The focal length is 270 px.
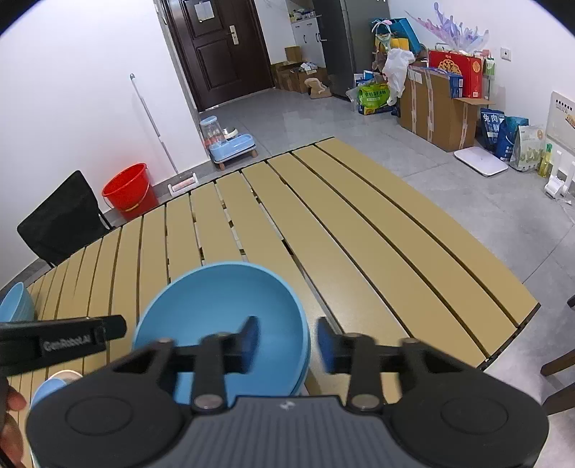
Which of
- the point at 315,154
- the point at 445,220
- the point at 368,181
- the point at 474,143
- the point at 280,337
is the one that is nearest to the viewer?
the point at 280,337

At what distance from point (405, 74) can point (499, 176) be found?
86.9cm

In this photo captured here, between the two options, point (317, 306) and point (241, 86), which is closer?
point (317, 306)

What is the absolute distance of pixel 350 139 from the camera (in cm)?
166.8

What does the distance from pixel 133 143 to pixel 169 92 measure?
15.33 inches

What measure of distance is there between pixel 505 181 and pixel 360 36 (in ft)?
5.752

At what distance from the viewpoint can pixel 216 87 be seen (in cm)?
311.4

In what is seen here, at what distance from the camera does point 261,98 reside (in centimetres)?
303.4

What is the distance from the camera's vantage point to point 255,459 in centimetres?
4.3

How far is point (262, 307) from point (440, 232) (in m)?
0.263

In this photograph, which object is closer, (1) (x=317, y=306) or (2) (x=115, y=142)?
(1) (x=317, y=306)

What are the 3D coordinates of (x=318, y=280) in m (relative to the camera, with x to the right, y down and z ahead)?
(0.031, 0.025, 0.311)

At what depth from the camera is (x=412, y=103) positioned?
1.435m

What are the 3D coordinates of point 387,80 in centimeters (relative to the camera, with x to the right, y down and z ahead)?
(65.4, -121.9, 143.8)

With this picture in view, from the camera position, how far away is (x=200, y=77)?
2.932 m

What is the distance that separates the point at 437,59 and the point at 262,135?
1.464 metres

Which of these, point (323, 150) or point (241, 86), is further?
point (241, 86)

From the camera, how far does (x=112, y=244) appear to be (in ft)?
1.528

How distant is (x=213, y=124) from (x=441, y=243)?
159.7 cm

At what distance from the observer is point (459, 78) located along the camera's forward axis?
1045mm

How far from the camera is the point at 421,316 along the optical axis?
0.827ft

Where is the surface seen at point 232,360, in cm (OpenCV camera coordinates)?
(-2.1, 3.6, 8.9)

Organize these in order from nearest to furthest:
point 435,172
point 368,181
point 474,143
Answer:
1. point 368,181
2. point 435,172
3. point 474,143
